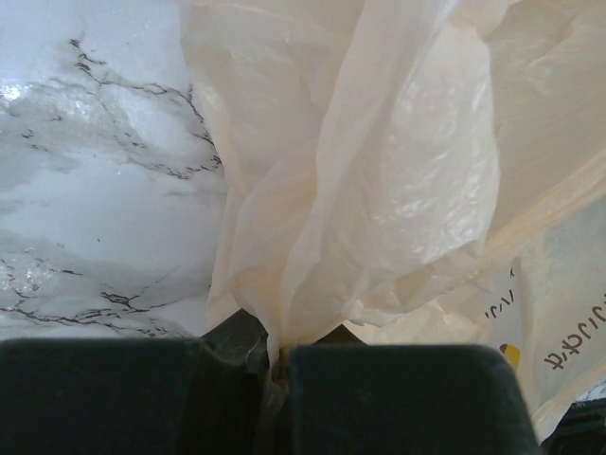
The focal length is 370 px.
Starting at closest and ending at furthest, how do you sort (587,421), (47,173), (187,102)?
1. (47,173)
2. (187,102)
3. (587,421)

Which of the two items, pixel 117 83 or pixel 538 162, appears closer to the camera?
pixel 117 83

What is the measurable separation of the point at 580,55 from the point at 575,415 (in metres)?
0.427

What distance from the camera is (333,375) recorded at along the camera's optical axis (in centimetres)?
3.1

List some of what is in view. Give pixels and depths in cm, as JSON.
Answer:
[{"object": "thin translucent peach plastic bag", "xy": [379, 172], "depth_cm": 12.0}]

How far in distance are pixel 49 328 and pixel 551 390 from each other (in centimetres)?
26.4

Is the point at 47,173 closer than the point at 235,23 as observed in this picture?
Yes

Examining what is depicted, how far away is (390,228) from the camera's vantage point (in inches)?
4.80

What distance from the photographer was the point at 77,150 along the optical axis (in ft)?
0.566

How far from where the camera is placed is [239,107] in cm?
20.2

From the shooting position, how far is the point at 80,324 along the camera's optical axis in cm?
18.4

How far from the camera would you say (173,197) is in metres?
0.195

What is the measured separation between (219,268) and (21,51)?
133mm

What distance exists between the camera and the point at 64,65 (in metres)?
0.166

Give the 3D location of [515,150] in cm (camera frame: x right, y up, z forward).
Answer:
(11.3, 4.4, 19.7)

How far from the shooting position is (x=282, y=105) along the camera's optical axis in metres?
0.205

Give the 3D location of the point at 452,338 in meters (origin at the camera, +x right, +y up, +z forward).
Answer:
(0.095, -0.069, 0.239)

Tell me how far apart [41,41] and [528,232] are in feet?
0.871
